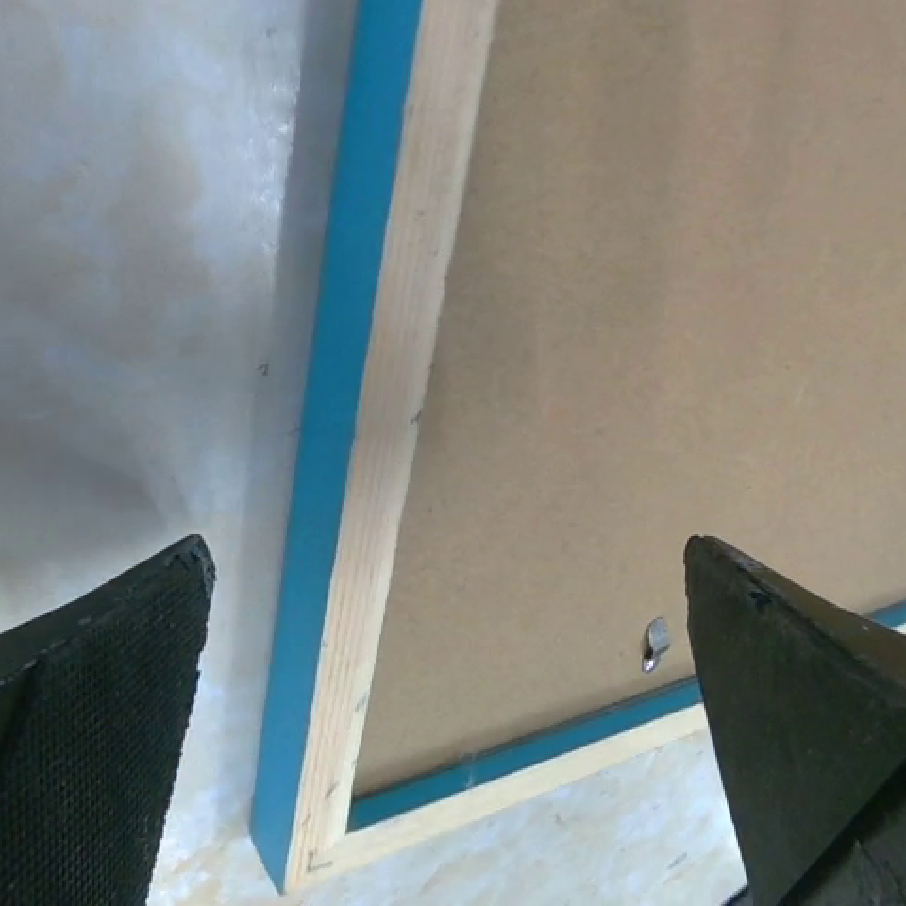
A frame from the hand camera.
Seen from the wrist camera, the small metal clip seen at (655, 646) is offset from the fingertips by sixty-five millimetres right.
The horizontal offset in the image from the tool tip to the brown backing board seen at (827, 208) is one hundred millimetres right.
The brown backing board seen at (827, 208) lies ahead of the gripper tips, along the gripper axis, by one hundred seven millimetres.
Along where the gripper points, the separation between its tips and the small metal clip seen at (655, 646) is thirty-nine millimetres.
